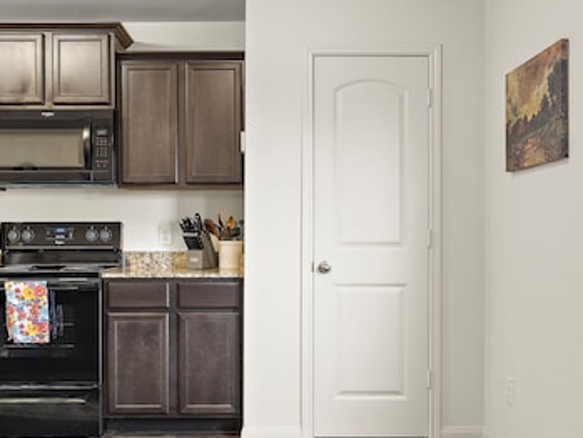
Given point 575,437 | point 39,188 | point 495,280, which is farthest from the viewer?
point 39,188

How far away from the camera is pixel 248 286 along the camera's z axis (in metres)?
3.82

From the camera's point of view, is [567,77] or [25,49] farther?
[25,49]

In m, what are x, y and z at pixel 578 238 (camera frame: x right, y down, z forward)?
(1.08, 0.07, 2.71)

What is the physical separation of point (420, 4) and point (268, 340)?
6.52 ft

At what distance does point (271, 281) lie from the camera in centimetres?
382

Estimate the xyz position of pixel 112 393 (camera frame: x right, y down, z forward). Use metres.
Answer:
(-1.00, 0.97, 3.92)

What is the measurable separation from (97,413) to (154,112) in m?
1.76

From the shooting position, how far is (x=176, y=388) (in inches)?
155

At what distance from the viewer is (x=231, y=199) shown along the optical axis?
14.8 ft

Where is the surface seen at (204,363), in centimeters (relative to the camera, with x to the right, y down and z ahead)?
(-49, 81, 394)

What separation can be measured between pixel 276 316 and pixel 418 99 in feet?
4.59

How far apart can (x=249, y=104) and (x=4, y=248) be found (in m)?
1.89

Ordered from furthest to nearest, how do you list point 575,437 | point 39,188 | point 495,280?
point 39,188 > point 495,280 > point 575,437

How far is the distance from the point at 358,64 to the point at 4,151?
211cm

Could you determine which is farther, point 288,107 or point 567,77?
point 288,107

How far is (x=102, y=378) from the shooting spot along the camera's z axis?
154 inches

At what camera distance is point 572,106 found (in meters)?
2.80

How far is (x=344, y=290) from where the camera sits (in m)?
3.85

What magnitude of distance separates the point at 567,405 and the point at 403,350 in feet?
3.74

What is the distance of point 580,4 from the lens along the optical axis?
8.97 feet

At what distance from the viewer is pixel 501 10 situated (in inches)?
143

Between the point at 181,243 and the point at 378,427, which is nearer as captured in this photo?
the point at 378,427
